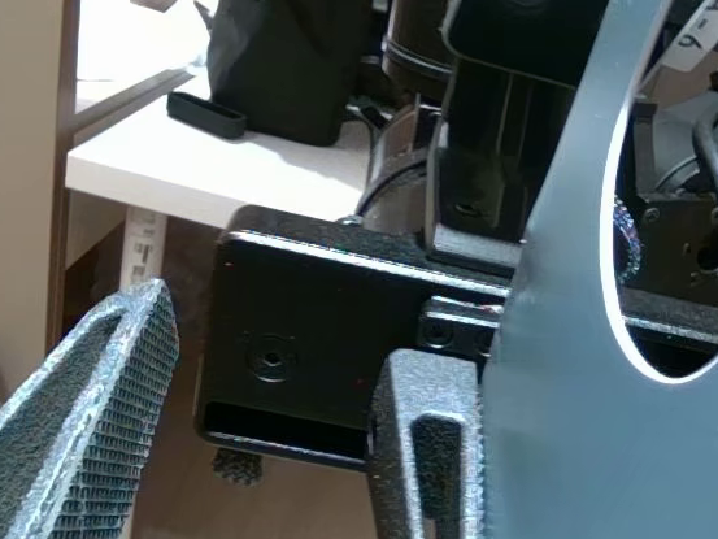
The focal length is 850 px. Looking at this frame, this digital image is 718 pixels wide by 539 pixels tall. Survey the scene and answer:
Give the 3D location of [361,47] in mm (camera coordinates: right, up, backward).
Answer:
(5, 243, -954)

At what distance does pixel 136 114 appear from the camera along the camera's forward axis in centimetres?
91.4

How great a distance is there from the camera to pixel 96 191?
31.45 inches

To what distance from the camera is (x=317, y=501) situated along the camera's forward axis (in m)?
1.476

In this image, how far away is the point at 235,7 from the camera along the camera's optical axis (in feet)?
3.077

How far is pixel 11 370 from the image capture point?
2.931 feet

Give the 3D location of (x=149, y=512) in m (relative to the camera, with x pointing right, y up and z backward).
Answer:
(-0.342, -0.402, -1.379)

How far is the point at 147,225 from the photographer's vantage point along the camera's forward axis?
841 millimetres

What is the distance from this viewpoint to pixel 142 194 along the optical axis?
0.798 metres

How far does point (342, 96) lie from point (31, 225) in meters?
0.359

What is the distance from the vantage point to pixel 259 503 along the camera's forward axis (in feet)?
4.746

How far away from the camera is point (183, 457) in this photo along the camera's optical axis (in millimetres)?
1515

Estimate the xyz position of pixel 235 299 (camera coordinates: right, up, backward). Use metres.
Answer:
(-0.023, -0.006, -0.161)
